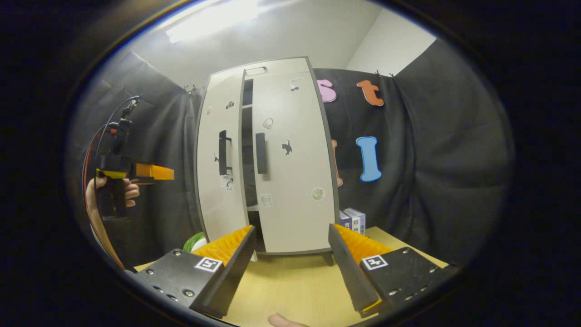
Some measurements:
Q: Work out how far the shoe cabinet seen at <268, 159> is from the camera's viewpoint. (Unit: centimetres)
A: About 48.1 cm.
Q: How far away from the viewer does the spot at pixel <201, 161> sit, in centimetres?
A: It's about 48.6 cm away.
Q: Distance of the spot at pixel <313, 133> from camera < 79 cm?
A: Yes
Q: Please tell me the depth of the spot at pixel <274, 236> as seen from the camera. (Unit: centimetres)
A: Roughly 45.4 cm from the viewpoint.
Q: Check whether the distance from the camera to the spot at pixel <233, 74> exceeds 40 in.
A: No
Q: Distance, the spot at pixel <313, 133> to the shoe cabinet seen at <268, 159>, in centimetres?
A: They're about 18.2 cm apart.
